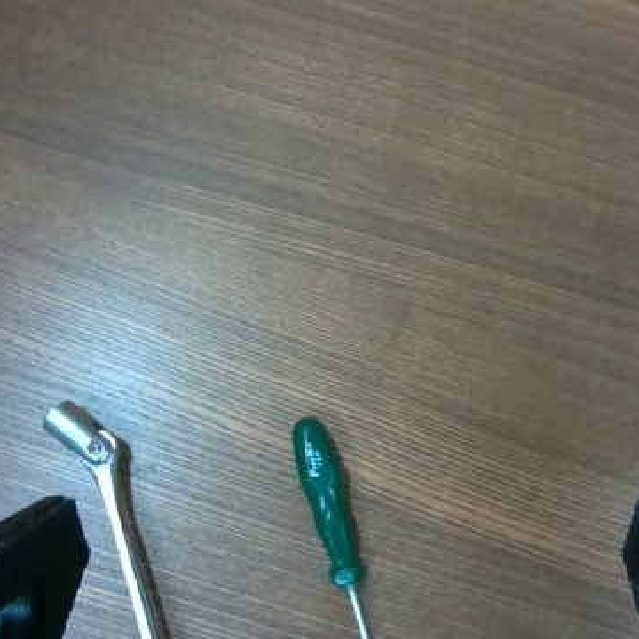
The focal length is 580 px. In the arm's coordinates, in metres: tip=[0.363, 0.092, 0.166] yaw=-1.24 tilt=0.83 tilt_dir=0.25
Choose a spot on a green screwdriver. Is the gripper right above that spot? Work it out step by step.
Green screwdriver: at (316, 460)
Spot straight below the gripper: (322, 537)
Gap right in the image ≈ -0.003 m
Gap up in the image ≈ 0.033 m
Image right, in the arm's axes = (cos(yaw), sin(yaw)) = (cos(-1.24), sin(-1.24)) = (0.325, -0.946)
Image up, in the arm's axes = (-sin(yaw), cos(yaw)) = (0.946, 0.325)
Move = gap right · image right + gap up · image up = -0.003 · (0.325, -0.946) + 0.033 · (0.946, 0.325) = (0.030, 0.014) m
Goal = tip + move = (0.363, 0.092) + (0.030, 0.014) = (0.393, 0.106) m
Distance to move = √(0.030² + 0.014²) = 0.033 m
Lined up (within 0.02 m)? 0.033 ≥ 0.02, so no
